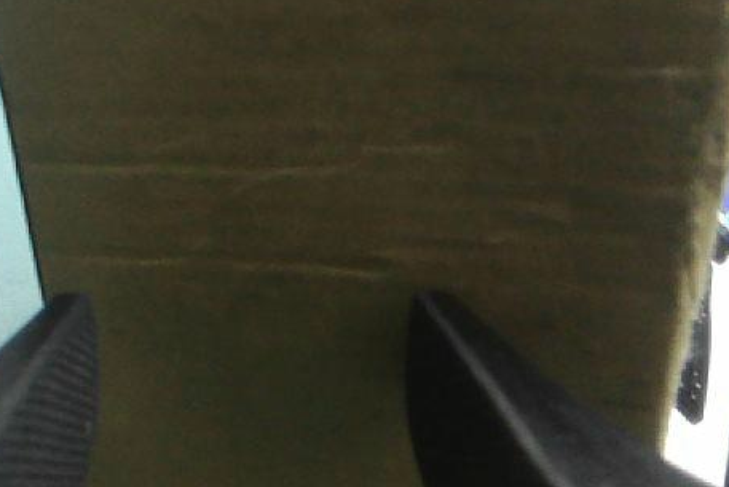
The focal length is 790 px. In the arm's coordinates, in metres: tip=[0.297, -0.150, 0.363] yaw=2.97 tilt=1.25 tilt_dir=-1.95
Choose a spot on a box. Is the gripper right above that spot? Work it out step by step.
Box: pixel (354, 40)
Where the gripper would land: (134, 473)
Offset right in the image: about -0.008 m (as if seen from straight overhead; perspective puts the point's pixel right of the landing spot)
Offset up in the image: about 0.025 m
Image right, in the arm's axes = (cos(yaw), sin(yaw)) = (cos(2.97), sin(2.97)) = (-0.985, 0.171)
Image up, in the arm's axes = (-sin(yaw), cos(yaw)) = (-0.171, -0.985)
Move = offset right * image right + offset up * image up = -0.008 * (-0.985, 0.171) + 0.025 * (-0.171, -0.985) = (0.004, -0.026) m
Goal = tip + move = (0.297, -0.150) + (0.004, -0.026) = (0.301, -0.176) m
Distance to move = sqrt(0.004^2 + (-0.026)^2) = 0.026 m
Lined up (within 0.02 m)? 0.026 >= 0.02, so no
